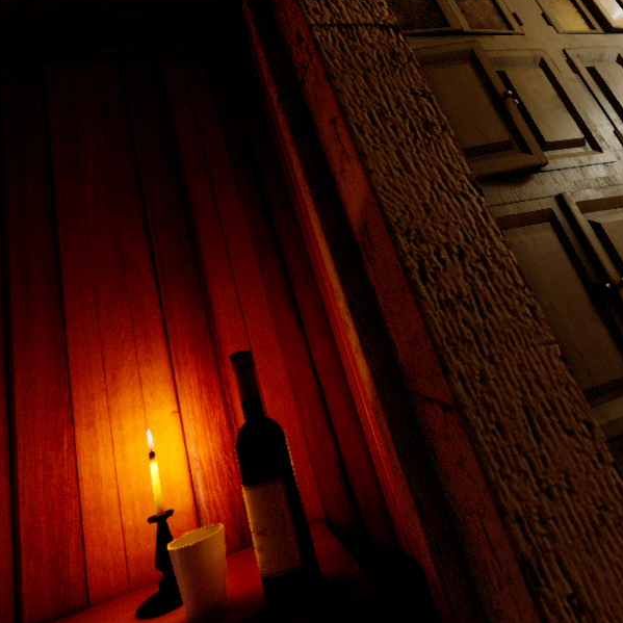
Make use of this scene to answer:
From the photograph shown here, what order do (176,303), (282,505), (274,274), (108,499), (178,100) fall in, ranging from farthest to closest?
(178,100), (274,274), (176,303), (108,499), (282,505)

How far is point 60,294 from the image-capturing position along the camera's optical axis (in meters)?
1.10

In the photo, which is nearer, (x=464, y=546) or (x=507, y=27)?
(x=464, y=546)

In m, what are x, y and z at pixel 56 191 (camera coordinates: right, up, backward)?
(-0.94, 0.44, -1.22)

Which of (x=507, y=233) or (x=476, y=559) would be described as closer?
(x=476, y=559)

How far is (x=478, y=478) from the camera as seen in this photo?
1.56ft

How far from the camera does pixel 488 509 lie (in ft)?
1.54

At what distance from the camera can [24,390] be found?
990mm

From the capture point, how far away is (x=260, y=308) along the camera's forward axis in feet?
3.96

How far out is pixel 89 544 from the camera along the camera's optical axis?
893 mm

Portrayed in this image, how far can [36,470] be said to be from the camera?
93 centimetres

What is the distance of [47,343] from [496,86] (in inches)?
62.0

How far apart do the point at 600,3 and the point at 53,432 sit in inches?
95.9

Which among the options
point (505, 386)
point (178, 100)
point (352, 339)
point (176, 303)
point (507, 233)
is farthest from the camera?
point (178, 100)

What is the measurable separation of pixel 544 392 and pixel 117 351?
1.14 m

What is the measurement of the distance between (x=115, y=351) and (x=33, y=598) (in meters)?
0.66

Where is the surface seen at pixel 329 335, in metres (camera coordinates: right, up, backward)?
(0.06, -0.09, -1.22)

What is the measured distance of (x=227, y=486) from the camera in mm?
997

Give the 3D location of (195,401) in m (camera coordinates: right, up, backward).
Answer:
(-0.37, -0.29, -1.06)

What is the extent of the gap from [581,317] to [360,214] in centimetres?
60

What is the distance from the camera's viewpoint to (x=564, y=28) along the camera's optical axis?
1252 mm

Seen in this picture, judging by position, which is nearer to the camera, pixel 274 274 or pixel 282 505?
pixel 282 505

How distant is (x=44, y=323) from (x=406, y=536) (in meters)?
1.29
